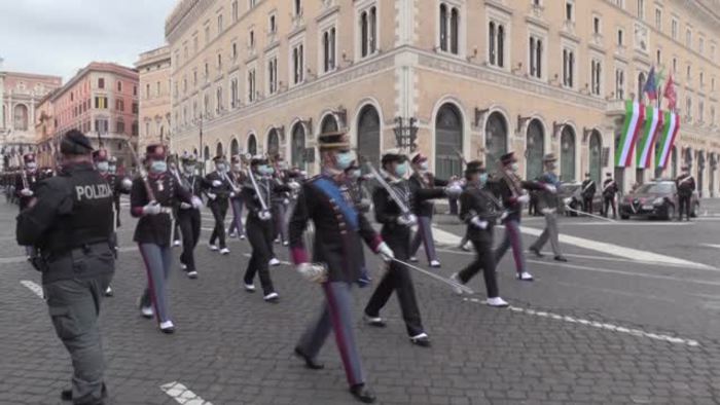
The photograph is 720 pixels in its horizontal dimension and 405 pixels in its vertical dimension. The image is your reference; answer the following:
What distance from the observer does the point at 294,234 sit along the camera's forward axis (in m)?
4.48

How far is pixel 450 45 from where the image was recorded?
2903 cm

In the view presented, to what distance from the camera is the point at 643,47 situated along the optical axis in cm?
4434

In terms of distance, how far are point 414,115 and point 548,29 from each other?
12665 mm

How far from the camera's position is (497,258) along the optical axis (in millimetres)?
8883

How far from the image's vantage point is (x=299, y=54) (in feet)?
117

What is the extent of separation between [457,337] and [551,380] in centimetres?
132

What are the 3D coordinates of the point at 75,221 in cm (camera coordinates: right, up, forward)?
(-177, -12, 386)

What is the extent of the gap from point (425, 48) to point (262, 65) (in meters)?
15.7

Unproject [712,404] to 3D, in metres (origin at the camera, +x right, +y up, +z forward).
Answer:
(2.48, -1.42, 4.35)

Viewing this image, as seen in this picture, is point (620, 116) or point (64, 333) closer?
point (64, 333)

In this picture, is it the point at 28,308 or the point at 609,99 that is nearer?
the point at 28,308

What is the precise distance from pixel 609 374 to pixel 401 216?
100 inches

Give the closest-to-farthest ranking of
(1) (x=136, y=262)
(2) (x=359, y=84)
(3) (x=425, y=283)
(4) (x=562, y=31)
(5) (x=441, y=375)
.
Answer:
(5) (x=441, y=375) → (3) (x=425, y=283) → (1) (x=136, y=262) → (2) (x=359, y=84) → (4) (x=562, y=31)

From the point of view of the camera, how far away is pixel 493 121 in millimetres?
31250

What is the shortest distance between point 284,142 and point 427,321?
30.7 metres

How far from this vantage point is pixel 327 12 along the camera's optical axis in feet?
105

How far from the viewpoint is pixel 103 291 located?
4.13 m

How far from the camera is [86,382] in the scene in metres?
3.89

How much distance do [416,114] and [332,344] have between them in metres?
22.1

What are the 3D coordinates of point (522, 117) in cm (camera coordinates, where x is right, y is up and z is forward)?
(848, 444, 3241)

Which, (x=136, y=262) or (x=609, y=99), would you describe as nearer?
(x=136, y=262)

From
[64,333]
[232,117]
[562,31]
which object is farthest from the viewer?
[232,117]
